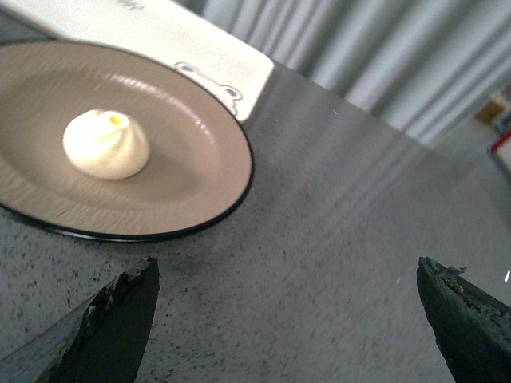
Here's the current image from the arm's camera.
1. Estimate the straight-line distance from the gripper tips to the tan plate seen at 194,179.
181 millimetres
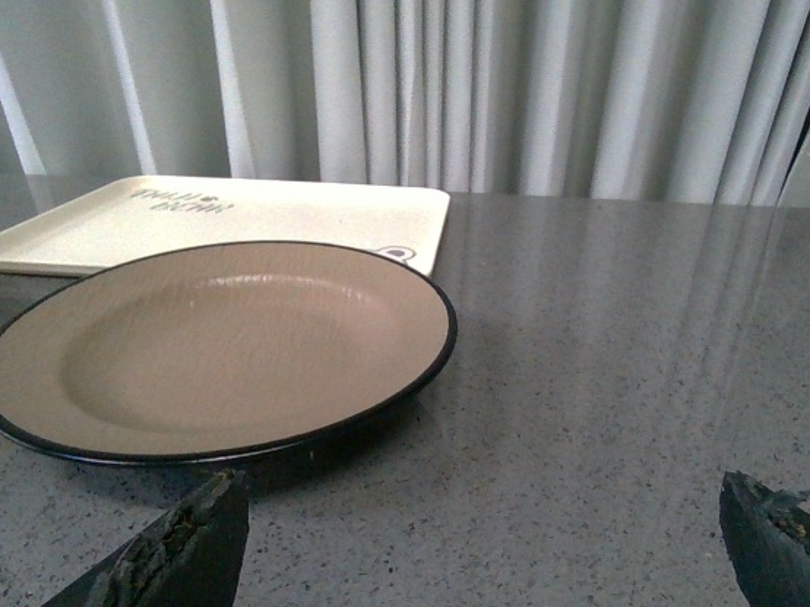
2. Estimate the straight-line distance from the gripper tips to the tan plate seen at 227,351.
256 millimetres
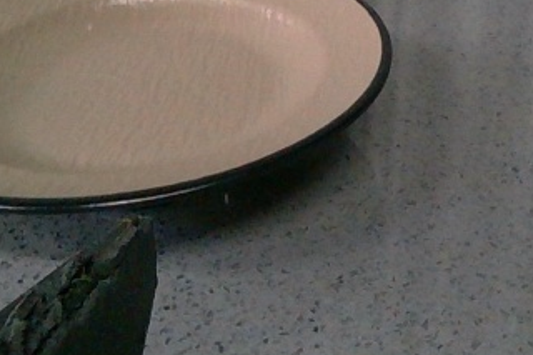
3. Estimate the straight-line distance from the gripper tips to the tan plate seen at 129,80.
257 millimetres
